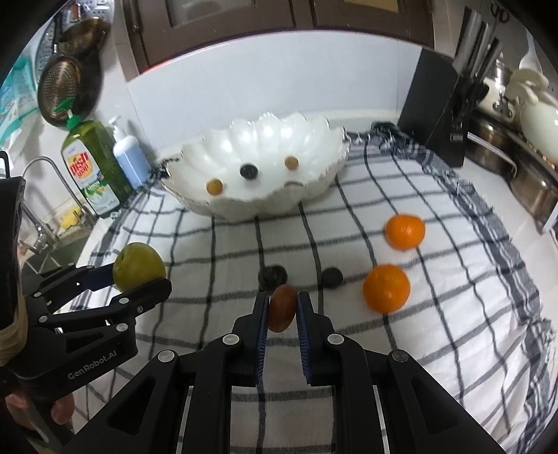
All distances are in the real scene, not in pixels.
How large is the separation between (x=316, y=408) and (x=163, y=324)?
17.6 cm

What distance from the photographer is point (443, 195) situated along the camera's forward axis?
0.877 ft

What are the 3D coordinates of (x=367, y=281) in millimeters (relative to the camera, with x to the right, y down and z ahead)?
(76, 37, 179)

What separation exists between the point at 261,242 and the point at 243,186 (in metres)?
0.119

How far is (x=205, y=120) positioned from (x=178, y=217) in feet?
0.739

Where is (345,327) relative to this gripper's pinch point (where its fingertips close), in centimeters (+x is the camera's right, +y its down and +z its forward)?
(5.5, 4.1, 4.6)

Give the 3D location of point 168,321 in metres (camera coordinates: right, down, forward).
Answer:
(-0.123, 0.088, 0.199)

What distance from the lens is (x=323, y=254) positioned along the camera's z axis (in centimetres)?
23.2

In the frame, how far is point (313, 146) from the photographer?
342 millimetres

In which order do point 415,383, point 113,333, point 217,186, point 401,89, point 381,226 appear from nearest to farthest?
1. point 415,383
2. point 113,333
3. point 381,226
4. point 217,186
5. point 401,89

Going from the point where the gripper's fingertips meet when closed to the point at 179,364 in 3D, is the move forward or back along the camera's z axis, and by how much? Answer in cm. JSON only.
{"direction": "back", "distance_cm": 6.7}

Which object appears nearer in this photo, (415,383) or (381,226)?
(415,383)

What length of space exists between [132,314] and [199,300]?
4.41 inches

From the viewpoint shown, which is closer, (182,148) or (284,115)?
(182,148)

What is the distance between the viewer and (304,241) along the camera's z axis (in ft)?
0.811

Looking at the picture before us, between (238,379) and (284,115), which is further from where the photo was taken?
(284,115)

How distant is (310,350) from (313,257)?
163 mm

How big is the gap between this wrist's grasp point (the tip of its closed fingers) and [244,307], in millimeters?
88

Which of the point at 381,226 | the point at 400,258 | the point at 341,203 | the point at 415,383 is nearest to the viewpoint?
the point at 415,383

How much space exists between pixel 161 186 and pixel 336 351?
0.435 metres

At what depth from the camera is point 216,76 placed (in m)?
0.314

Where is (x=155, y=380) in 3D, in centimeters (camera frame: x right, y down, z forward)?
(-4.1, 4.5, 5.0)

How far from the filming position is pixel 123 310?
96 millimetres

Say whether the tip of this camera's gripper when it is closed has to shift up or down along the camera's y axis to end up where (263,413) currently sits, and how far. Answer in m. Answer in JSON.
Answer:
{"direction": "down", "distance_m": 0.105}

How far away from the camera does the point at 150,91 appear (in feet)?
0.974

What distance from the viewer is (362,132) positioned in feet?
1.329

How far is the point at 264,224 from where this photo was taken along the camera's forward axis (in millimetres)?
275
